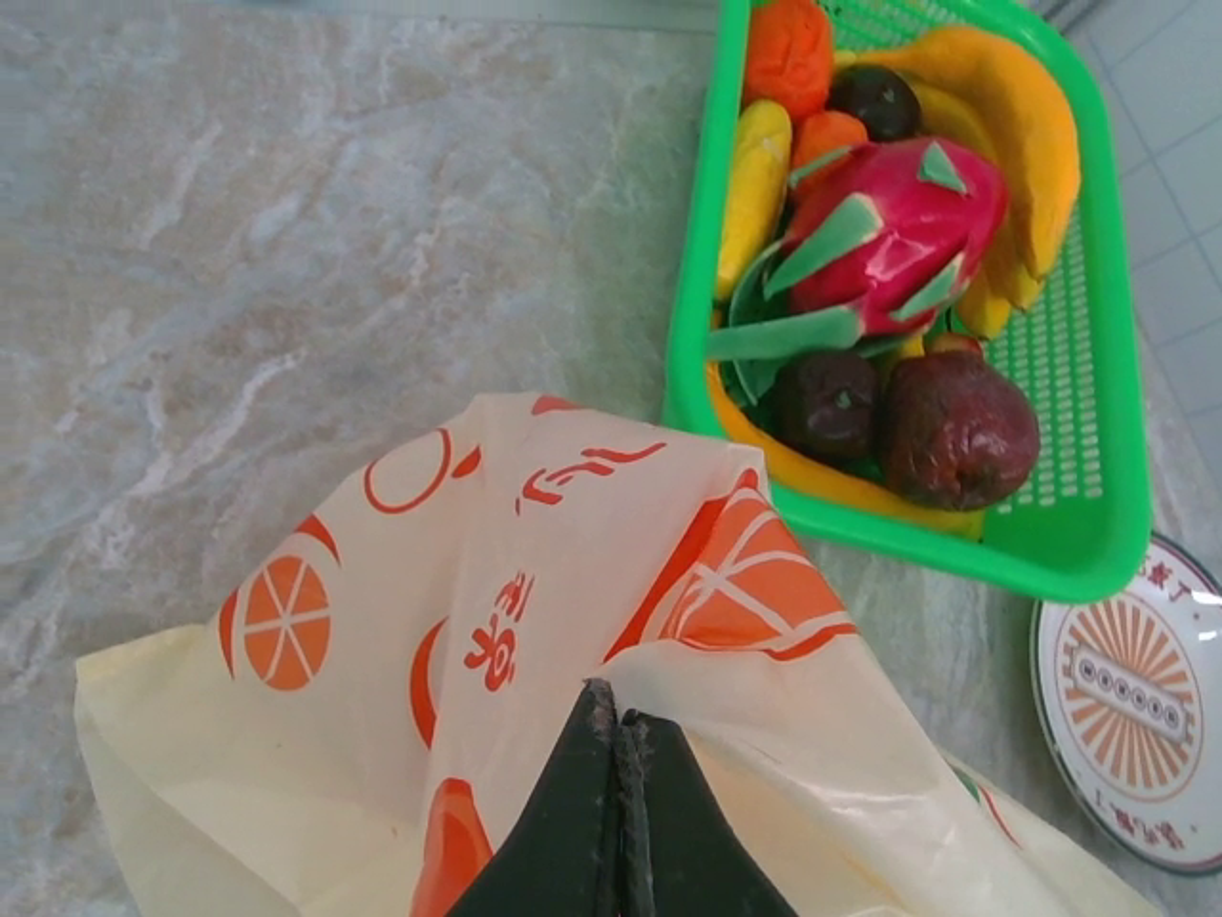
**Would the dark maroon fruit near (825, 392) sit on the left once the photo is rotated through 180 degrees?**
Yes.

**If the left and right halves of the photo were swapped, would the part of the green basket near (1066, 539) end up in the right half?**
No.

